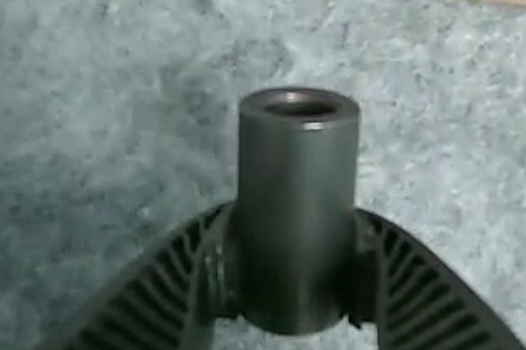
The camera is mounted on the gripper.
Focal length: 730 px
The black sleeve: how wide (mm)? Tell me briefly.
Answer: Maybe 18 millimetres.
Give the true size of the black sleeve along its longest axis. (Unit: mm) Tell me briefly.
Answer: It's 39 millimetres long.
Estimate the camera's range to the black sleeve. (Unit: mm) Tell me briefly.
Answer: Estimated at 104 millimetres.
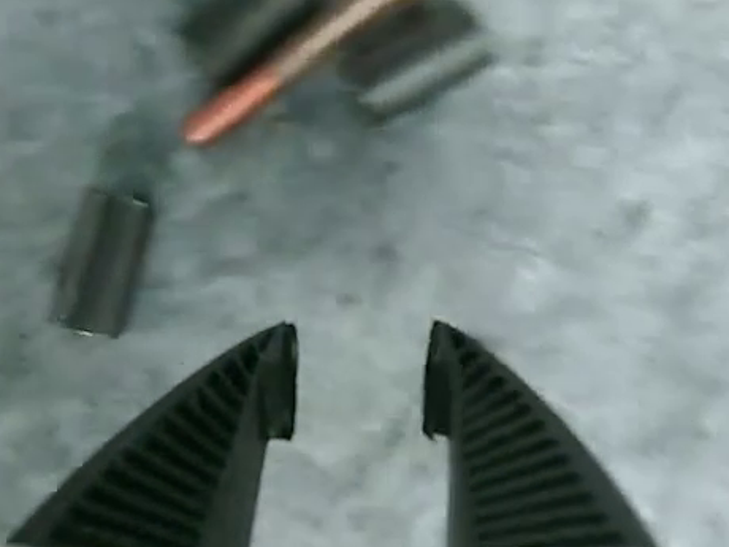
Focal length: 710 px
The lone sleeve: how wide (mm)? Tell me briefly.
Answer: Maybe 18 millimetres.
Give the true size of the lone sleeve along its longest axis. (Unit: mm) Tell me briefly.
Answer: It's 36 millimetres long.
Estimate the camera's range to the bolt. (Unit: mm) Tell me briefly.
Answer: Estimated at 177 millimetres.
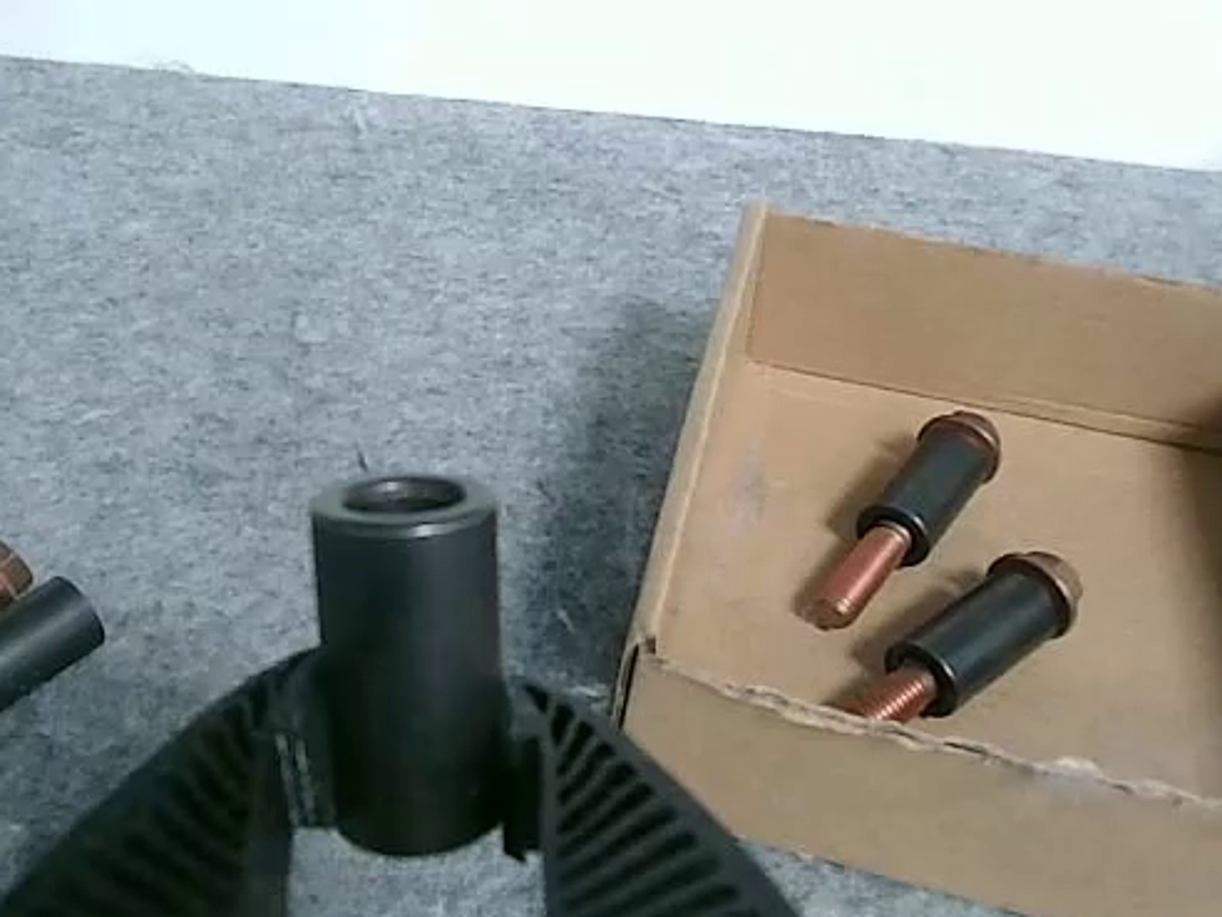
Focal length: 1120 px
Estimate the camera's range to the cardboard box. (Unit: mm) Tell me briefly.
Answer: Estimated at 188 millimetres.
